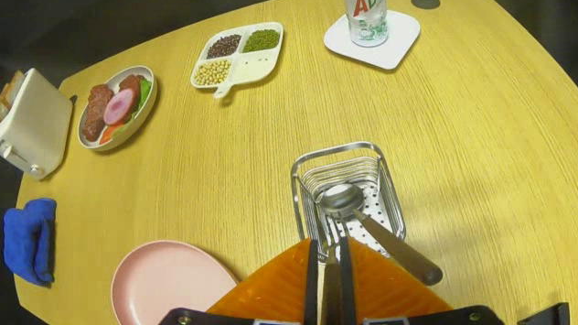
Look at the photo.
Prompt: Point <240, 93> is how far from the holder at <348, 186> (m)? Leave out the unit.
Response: 0.255

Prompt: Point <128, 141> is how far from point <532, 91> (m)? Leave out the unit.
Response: 0.635

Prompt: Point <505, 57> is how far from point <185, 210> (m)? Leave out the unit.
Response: 0.512

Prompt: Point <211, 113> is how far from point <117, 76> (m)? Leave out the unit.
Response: 0.304

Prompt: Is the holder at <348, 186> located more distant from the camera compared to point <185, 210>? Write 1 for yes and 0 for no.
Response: 0

